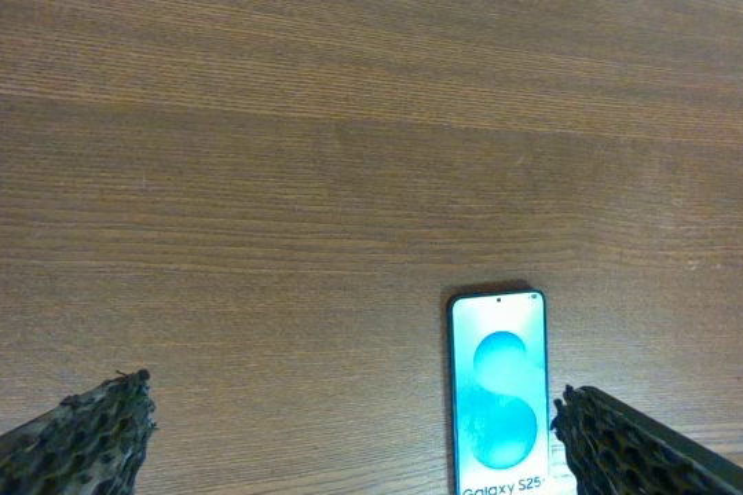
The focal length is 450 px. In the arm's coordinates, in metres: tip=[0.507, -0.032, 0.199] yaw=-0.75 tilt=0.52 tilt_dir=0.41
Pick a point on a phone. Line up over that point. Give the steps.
Phone: pixel (496, 321)
Going straight down, the gripper lands at: (292, 303)
Offset right in the picture: about 0.144 m
Offset up in the picture: about -0.014 m
Picture right, in the arm's axes = (cos(yaw), sin(yaw)) = (cos(-0.75), sin(-0.75)) = (0.732, -0.682)
Picture up, in the arm's axes = (-sin(yaw), cos(yaw)) = (0.682, 0.732)
Move = offset right * picture right + offset up * picture up = 0.144 * (0.732, -0.682) + (-0.014) * (0.682, 0.732) = (0.096, -0.108) m
New position = tip + move = (0.507, -0.032) + (0.096, -0.108) = (0.603, -0.140) m
Distance to move = sqrt(0.096^2 + (-0.108)^2) = 0.144 m
Lined up before the move (within 0.02 m)? 0.144 >= 0.02, so no
